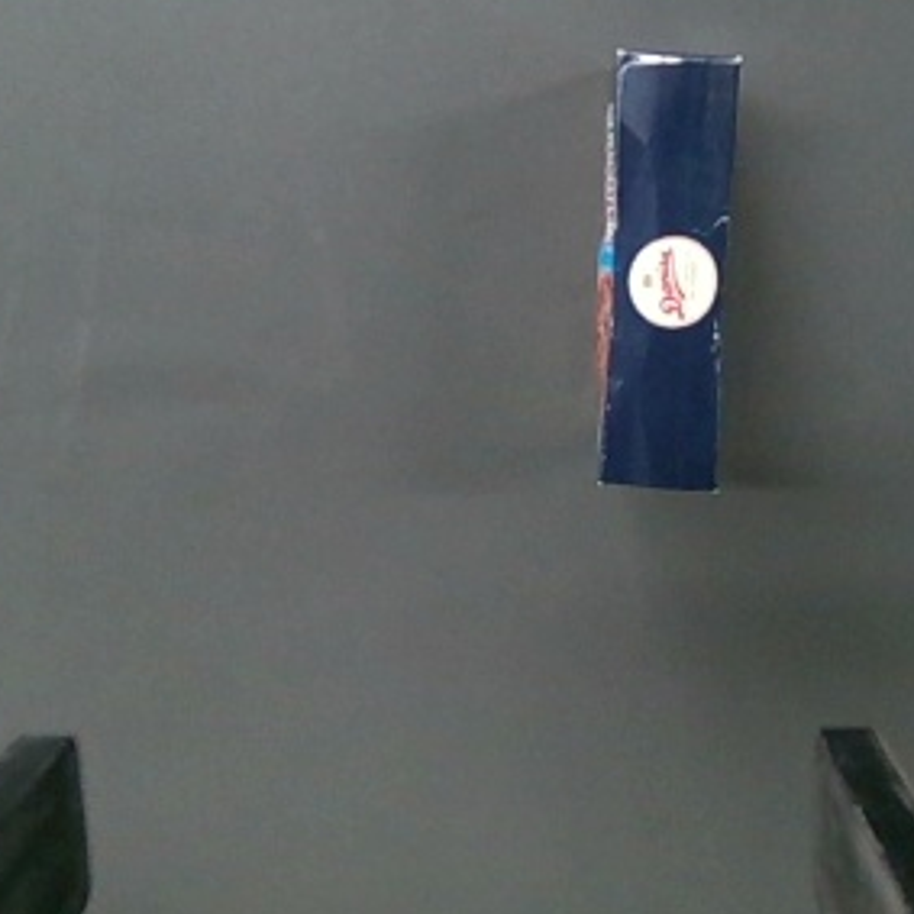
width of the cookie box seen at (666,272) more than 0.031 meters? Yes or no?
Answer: Yes.
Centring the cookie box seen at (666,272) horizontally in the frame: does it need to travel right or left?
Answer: Left.
